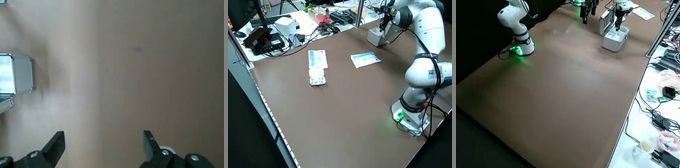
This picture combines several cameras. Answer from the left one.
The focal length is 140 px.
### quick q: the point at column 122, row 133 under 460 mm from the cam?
no

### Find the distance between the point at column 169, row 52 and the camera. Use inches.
22.8 in

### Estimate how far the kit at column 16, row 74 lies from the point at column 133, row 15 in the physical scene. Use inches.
20.9 in

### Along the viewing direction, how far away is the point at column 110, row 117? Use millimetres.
626 mm

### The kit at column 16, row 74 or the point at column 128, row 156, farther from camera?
the point at column 128, row 156

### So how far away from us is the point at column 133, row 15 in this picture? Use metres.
0.572 m

